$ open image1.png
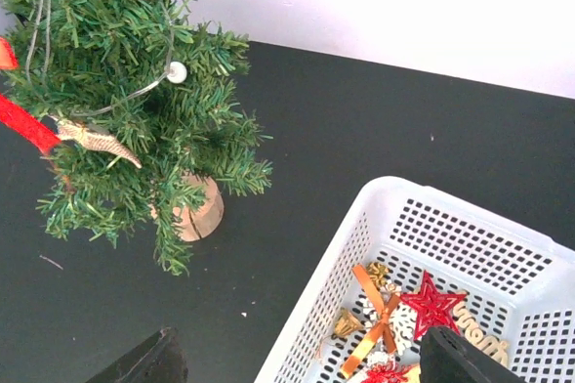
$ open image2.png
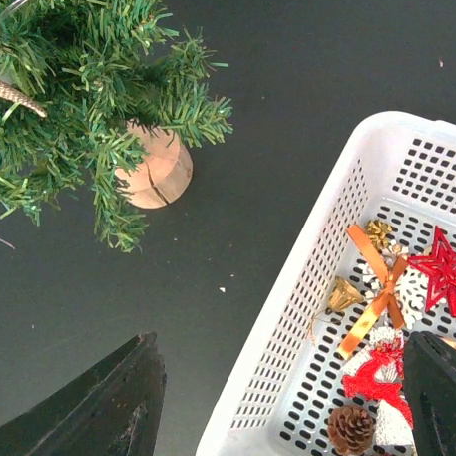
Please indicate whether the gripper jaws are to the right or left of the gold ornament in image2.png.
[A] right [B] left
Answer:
[B]
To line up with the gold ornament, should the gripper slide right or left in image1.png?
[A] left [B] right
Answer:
[A]
